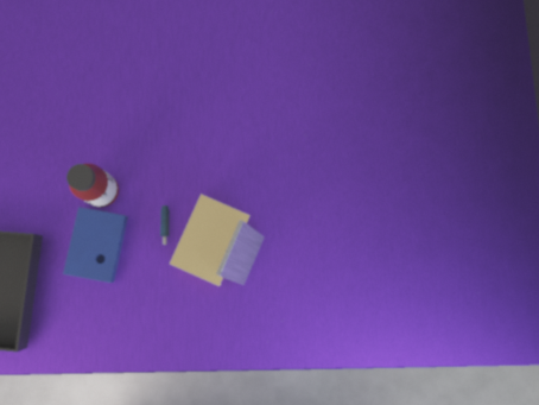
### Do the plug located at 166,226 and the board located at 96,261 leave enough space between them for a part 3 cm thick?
Yes.

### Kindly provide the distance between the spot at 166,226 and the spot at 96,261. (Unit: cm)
10 cm.

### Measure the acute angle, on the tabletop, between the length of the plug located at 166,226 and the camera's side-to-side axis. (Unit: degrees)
89 degrees.

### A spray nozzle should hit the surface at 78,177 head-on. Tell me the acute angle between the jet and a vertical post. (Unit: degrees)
0 degrees.

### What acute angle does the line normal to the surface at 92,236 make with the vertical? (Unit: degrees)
0 degrees.

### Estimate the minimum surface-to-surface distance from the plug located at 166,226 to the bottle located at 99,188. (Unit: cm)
6 cm.

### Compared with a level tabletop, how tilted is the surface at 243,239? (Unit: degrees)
69 degrees.

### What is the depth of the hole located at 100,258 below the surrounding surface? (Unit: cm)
1 cm.

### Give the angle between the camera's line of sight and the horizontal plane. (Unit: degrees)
82 degrees.

